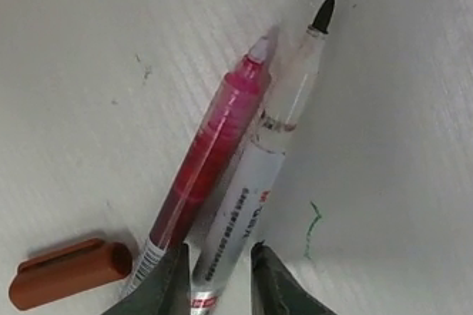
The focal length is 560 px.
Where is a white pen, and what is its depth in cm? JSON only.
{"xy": [267, 146], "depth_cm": 13.5}
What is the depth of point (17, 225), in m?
0.173
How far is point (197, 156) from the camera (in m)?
0.139
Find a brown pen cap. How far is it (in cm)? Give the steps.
Pixel: (70, 274)
Endpoints: (61, 246), (76, 294)
Size in pixels = √((76 − 61)² + (294 − 246)²) = 50 px
Actual size ≈ 1.5 cm
Distance from the camera = focal length × actual size ÷ size in pixels = 560 × 1.5 ÷ 50 = 16.8 cm
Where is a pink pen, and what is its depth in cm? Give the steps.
Pixel: (210, 153)
Endpoints: (184, 157), (221, 175)
Size in pixels = √((221 − 184)² + (175 − 157)²) = 41 px
Actual size ≈ 1.0 cm
Distance from the camera = focal length × actual size ÷ size in pixels = 560 × 1.0 ÷ 41 = 13.7 cm
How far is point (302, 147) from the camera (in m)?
0.137
